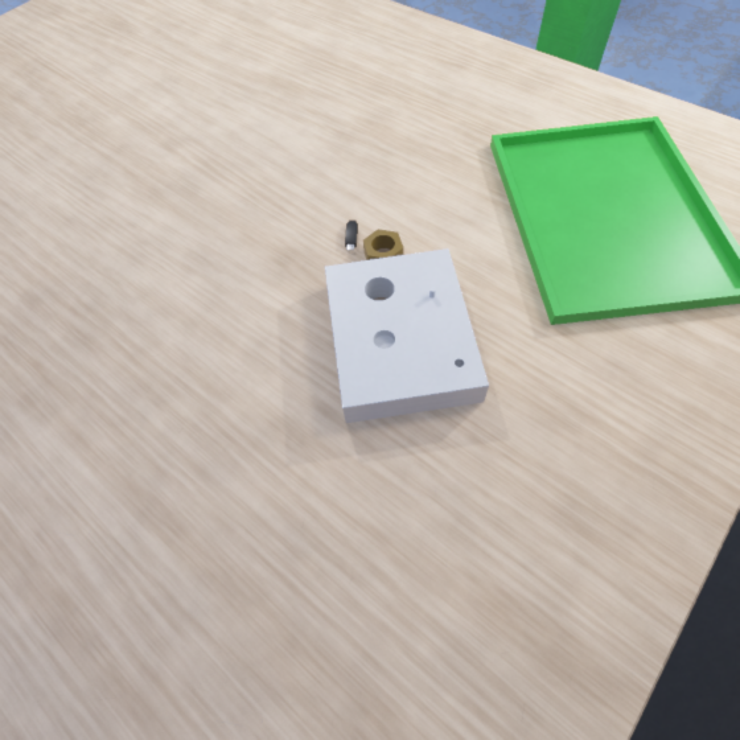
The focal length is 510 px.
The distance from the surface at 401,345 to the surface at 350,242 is 0.160 m.
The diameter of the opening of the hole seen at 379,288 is 0.029 m.
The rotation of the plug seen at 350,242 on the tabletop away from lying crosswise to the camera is 88 deg.
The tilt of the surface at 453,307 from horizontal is 0 deg.
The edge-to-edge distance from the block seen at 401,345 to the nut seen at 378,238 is 0.008 m.
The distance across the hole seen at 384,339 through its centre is 0.020 m.
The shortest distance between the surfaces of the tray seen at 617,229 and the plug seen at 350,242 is 0.175 m.
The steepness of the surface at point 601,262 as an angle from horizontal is 0 deg.
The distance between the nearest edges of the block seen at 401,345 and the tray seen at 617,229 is 0.084 m.
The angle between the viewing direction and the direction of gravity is 30 deg.
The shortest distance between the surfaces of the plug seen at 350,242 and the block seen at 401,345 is 0.042 m.
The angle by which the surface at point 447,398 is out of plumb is 1 deg.
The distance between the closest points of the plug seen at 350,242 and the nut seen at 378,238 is 0.011 m.
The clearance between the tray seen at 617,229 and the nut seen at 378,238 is 0.130 m.
